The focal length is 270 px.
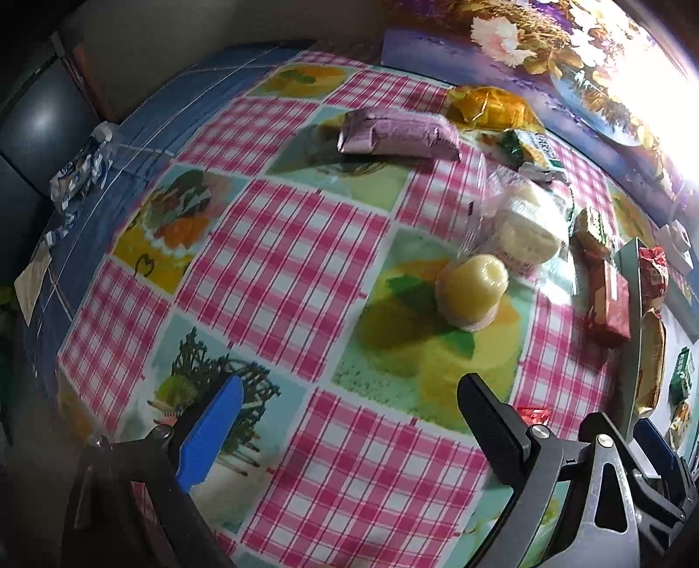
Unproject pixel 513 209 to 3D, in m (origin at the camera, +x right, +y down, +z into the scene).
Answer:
(0.107, -0.059, 0.144)

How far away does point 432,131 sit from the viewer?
175 millimetres

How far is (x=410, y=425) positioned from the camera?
0.143m

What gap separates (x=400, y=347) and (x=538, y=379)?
0.344ft

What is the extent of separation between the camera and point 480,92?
0.625 ft

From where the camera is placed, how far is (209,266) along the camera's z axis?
0.179 meters

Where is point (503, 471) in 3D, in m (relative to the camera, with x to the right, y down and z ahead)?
(0.051, 0.056, 0.063)

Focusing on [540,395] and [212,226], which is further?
[212,226]

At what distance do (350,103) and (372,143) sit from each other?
0.105 metres

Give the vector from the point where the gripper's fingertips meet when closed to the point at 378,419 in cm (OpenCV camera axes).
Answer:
(1.7, 3.5, 1.5)

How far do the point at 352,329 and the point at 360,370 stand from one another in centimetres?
2.5

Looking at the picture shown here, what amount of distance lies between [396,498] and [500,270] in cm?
14.7

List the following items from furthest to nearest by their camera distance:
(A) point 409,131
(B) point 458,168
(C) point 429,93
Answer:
1. (C) point 429,93
2. (B) point 458,168
3. (A) point 409,131

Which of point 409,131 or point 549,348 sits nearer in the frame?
point 549,348

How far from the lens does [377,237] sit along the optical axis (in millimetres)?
182

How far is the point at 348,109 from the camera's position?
0.763 feet

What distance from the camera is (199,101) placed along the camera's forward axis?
0.267m

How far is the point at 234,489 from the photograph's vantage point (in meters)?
0.128

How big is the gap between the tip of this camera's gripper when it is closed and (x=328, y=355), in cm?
3.0

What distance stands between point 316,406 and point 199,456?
89mm

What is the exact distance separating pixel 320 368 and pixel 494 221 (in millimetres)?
145

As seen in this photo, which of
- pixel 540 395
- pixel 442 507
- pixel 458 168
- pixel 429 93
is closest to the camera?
pixel 442 507

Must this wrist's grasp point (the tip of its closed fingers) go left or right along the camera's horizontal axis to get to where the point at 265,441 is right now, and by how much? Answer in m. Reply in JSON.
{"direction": "left", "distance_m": 0.050}

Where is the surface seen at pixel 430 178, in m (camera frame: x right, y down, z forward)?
(0.067, -0.100, 0.199)

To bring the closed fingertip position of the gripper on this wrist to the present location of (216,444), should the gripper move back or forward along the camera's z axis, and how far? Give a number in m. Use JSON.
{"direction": "back", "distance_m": 0.052}

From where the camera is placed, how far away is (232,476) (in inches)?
5.15

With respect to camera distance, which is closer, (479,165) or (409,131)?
(409,131)
